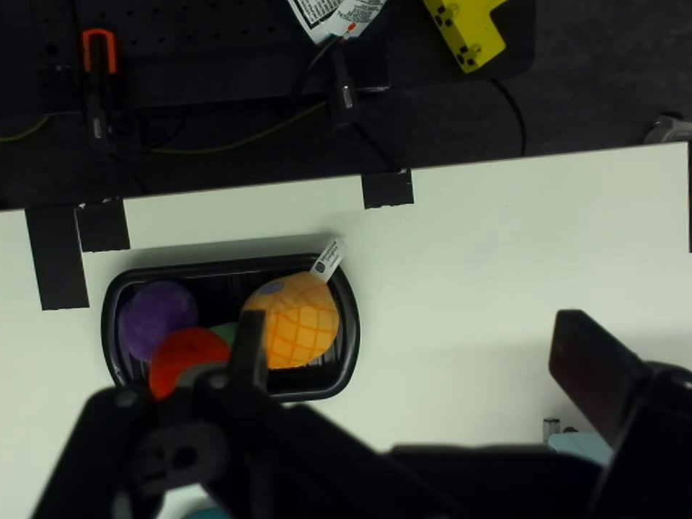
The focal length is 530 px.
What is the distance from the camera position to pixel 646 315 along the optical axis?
22.93 inches

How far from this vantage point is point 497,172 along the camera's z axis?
1.771 ft

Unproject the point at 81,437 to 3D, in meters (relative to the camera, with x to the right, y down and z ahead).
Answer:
(-0.049, 0.033, 0.094)

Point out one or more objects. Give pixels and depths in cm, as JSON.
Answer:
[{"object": "purple plush", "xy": [158, 318], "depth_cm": 47.7}, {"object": "orange plush fruit", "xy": [302, 325], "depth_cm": 46.5}, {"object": "black tray", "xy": [219, 288], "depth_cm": 52.4}, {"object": "red plush", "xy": [187, 349], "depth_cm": 44.4}, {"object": "white table", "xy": [453, 260], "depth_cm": 55.4}]

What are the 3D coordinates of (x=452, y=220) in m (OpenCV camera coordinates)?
(0.107, -0.040, 0.545)

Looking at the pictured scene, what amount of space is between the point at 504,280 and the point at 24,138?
1.206 metres

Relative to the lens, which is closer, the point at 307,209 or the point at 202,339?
the point at 202,339

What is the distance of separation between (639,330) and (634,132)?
3.122 feet

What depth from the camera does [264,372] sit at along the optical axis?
0.138 metres

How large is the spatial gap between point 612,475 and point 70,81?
544mm

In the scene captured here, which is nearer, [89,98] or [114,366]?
[89,98]

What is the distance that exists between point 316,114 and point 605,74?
69.9 cm

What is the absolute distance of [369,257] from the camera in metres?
0.546

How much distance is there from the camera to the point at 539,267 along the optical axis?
22.13 inches

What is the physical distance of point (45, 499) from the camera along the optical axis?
3.16 inches

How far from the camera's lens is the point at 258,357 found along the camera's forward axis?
0.421 ft

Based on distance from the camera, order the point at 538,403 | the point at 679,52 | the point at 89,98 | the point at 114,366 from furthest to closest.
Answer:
the point at 679,52
the point at 538,403
the point at 114,366
the point at 89,98

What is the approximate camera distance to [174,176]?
1.286 meters
